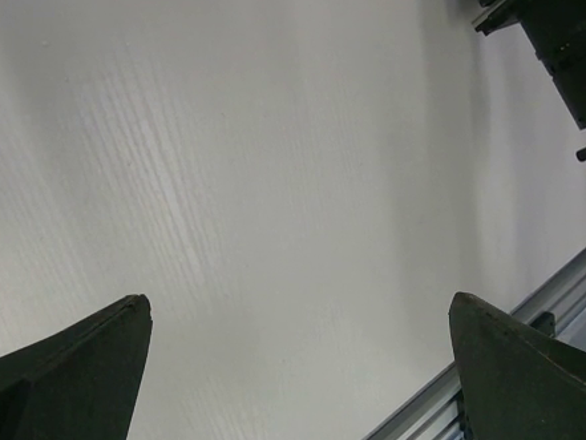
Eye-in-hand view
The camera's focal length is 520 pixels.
**Question:** Is the surface at (12, 242) more remote from the camera than the surface at (336, 176)? (Y/N)
**Answer:** N.

**Question:** What depth would a depth sensor at the camera report for the surface at (250, 144)? Answer in a sentence.
**Answer:** The range from the camera to the surface at (250, 144) is 13 inches.

**Question:** Determine whether the surface at (149, 24) is located at a distance greater than 8.8 inches from the camera. (Y/N)
**Answer:** Y.

